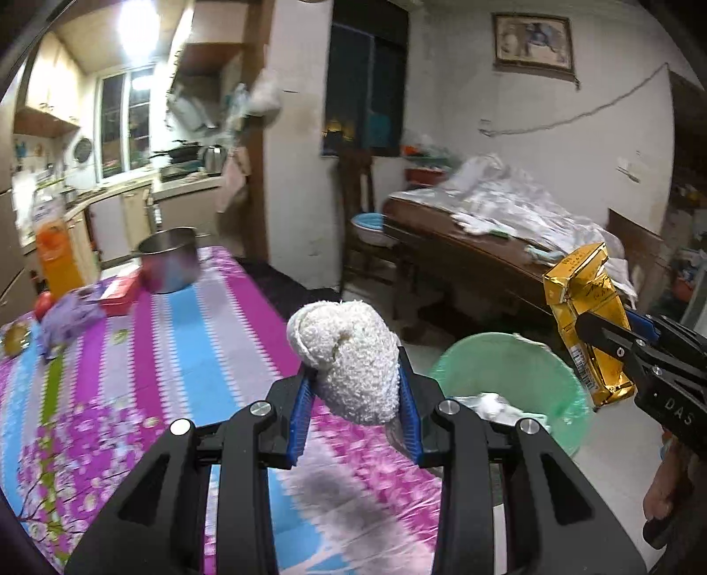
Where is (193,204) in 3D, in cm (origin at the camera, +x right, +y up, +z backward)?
(-91.7, 49.6, -127.9)

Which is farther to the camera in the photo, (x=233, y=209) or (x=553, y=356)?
(x=233, y=209)

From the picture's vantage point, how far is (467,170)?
1.513m

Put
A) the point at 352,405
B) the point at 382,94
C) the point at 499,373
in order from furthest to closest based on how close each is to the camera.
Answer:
the point at 382,94 > the point at 499,373 > the point at 352,405

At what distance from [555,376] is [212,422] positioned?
48.5cm

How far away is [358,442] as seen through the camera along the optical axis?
240 mm

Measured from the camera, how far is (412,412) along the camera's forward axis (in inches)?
2.98

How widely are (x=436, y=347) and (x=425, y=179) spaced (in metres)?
1.162

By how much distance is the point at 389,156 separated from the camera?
182.8 centimetres

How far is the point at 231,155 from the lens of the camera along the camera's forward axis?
3.895 feet

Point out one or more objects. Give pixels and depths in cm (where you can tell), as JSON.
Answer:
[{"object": "orange juice bottle", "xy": [55, 252]}, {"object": "crumpled white paper towel", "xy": [344, 353], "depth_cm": 9.1}, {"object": "gold pack", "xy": [599, 298]}, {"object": "striped table", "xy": [185, 336], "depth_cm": 34.2}, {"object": "green trash bin", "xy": [507, 376], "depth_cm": 40.1}, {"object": "red box", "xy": [117, 292]}]

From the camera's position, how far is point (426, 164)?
173.2 cm

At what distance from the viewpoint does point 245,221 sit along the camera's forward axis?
4.814 feet

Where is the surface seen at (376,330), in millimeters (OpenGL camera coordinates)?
(8, -14, -100)

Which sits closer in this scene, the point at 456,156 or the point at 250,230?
the point at 250,230

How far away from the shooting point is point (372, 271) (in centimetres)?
201.5

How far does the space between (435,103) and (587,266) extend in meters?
2.197

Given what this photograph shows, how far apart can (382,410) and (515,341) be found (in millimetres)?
382
